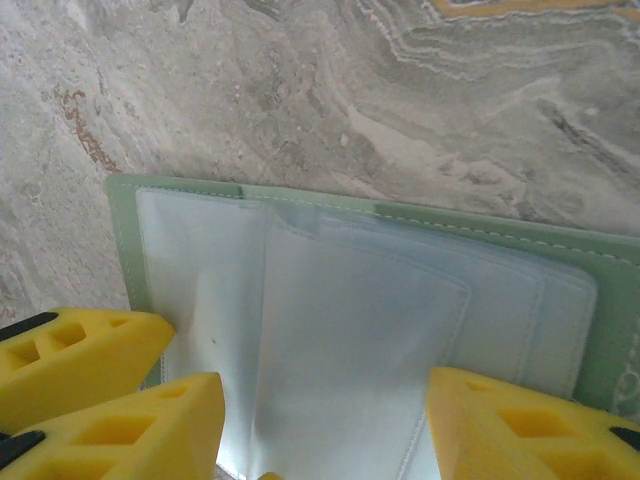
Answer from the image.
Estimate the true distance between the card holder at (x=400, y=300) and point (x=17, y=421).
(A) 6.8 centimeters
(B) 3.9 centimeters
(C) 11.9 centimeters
C
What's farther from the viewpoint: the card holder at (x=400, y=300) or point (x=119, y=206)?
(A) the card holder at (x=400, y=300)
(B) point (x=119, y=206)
B
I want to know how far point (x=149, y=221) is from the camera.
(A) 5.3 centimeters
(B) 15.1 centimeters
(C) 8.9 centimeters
B
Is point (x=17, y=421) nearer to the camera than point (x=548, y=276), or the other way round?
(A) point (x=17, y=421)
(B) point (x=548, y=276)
B
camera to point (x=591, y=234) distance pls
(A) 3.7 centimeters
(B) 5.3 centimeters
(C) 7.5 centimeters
C
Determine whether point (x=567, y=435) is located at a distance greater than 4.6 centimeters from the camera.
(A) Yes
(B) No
A
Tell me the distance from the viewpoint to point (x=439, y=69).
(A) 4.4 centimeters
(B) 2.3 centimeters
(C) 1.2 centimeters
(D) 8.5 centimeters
D
